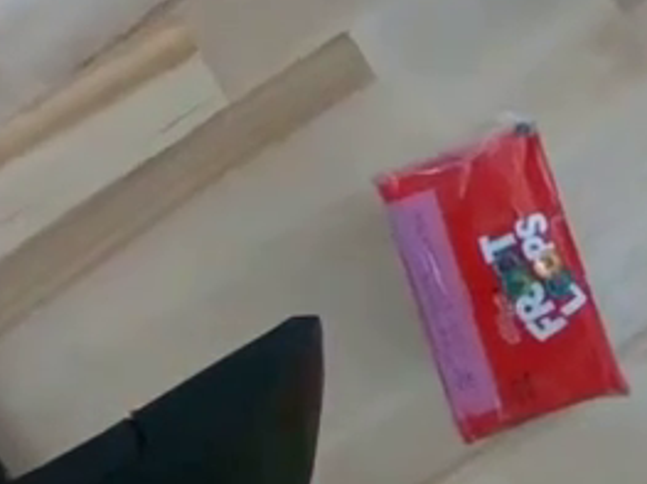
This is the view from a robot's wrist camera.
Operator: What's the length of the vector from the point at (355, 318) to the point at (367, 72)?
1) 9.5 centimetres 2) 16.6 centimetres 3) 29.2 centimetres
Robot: 1
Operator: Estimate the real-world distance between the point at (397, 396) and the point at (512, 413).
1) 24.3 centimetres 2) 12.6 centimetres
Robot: 2
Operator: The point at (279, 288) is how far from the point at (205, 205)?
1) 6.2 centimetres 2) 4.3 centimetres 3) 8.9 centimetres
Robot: 2
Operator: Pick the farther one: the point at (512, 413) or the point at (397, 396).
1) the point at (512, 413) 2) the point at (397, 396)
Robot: 2
